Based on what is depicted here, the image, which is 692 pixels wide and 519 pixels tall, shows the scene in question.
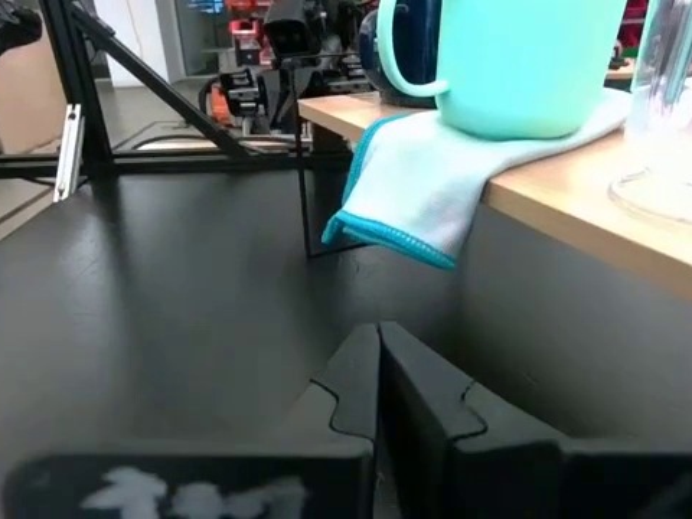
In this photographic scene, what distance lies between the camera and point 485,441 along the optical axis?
2.22 inches

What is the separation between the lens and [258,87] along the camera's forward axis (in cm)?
52.3

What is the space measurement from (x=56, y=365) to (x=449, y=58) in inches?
12.99

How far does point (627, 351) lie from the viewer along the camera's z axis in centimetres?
34.0

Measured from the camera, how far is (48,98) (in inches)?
131.37

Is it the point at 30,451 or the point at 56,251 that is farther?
the point at 56,251

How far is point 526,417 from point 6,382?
36.7 centimetres

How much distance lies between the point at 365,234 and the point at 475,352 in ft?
0.499

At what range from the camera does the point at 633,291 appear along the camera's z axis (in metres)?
0.408

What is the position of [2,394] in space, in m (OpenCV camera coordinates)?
(-0.233, 0.091, 0.304)

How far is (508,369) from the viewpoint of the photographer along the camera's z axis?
324 mm

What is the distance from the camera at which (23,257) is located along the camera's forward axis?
1.564 ft

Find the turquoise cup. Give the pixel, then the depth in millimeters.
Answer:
(516, 65), 215 millimeters

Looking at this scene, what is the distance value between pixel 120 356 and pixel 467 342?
25.7cm

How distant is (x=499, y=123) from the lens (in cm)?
22.9

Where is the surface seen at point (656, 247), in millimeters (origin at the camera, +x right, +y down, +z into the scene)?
(98, -4, 149)

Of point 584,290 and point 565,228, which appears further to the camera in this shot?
point 584,290

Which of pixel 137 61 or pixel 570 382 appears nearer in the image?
pixel 570 382
